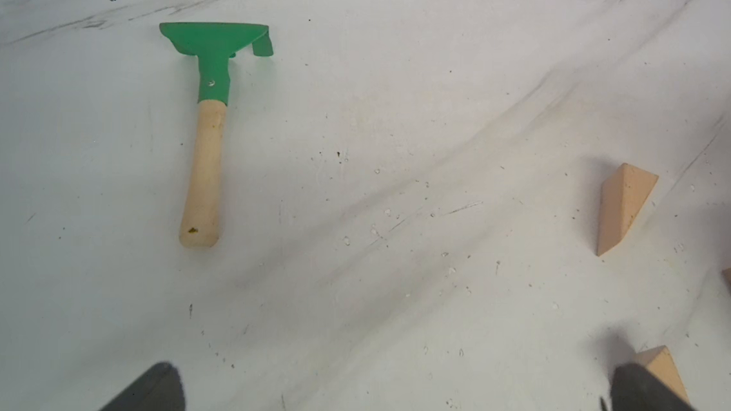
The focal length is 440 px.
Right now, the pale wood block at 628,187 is 255 mm from the gripper tips.
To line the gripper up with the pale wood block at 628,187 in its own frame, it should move 155 mm to the right and 71 mm down.
